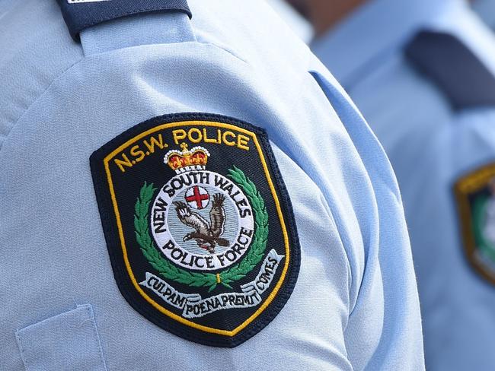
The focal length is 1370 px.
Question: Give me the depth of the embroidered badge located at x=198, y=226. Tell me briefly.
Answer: Around 60.7 centimeters.

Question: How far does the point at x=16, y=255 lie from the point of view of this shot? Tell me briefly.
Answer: The camera is 59.8 centimeters from the point at x=16, y=255.

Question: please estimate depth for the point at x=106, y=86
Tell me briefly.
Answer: Roughly 61.8 centimeters from the viewpoint.

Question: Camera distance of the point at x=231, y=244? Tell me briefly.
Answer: Around 61.2 centimeters.

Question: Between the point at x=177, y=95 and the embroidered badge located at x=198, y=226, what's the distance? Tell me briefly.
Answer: Around 6.5 centimeters.

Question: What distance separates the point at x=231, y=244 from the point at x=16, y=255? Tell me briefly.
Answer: My estimate is 9.5 centimeters.

